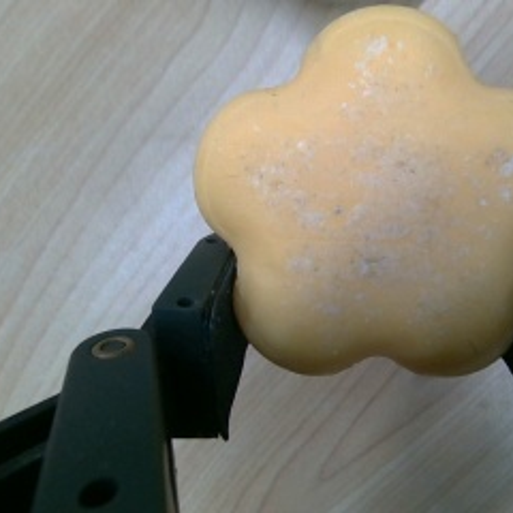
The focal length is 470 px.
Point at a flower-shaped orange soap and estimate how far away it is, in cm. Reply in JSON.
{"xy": [387, 176], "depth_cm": 6.0}
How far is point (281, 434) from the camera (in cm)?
15.9
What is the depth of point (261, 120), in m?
0.063
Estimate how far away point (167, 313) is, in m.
0.065
